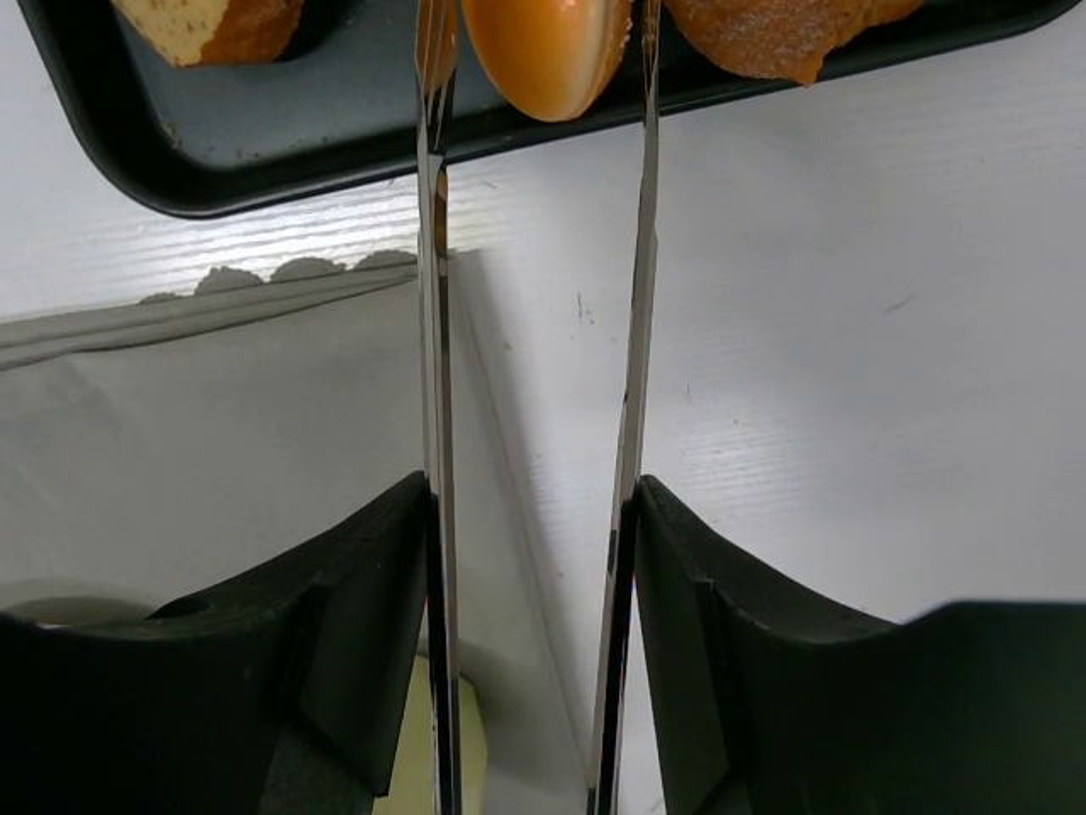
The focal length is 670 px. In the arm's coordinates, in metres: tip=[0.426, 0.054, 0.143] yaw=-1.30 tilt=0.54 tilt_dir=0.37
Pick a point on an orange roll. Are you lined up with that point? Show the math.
Orange roll: pixel (540, 51)
Going straight down, the gripper lands at: (564, 348)
Gap right in the picture ≈ -0.002 m
Gap up in the picture ≈ 0.097 m
Picture right, in the arm's axes = (cos(yaw), sin(yaw)) = (cos(-1.30), sin(-1.30)) = (0.267, -0.964)
Picture up, in the arm's axes = (-sin(yaw), cos(yaw)) = (0.964, 0.267)
Move = gap right × picture right + gap up × picture up = -0.002 × (0.267, -0.964) + 0.097 × (0.964, 0.267) = (0.093, 0.028) m
New position = tip + move = (0.426, 0.054) + (0.093, 0.028) = (0.519, 0.082) m
Length of the move = √(0.093² + 0.028²) = 0.097 m
Lined up (within 0.02 m)? 0.097 ≥ 0.02, so no
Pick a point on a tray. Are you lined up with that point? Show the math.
Tray: pixel (255, 162)
Going straight down, the gripper lands at: (564, 348)
Gap right in the picture ≈ -0.114 m
Gap up in the picture ≈ 0.071 m
Picture right, in the arm's axes = (cos(yaw), sin(yaw)) = (cos(-1.30), sin(-1.30)) = (0.267, -0.964)
Picture up, in the arm's axes = (-sin(yaw), cos(yaw)) = (0.964, 0.267)
Move = gap right × picture right + gap up × picture up = -0.114 × (0.267, -0.964) + 0.071 × (0.964, 0.267) = (0.038, 0.129) m
New position = tip + move = (0.426, 0.054) + (0.038, 0.129) = (0.464, 0.183) m
Length of the move = √(0.038² + 0.129²) = 0.134 m
Lined up (within 0.02 m)? 0.134 ≥ 0.02, so no
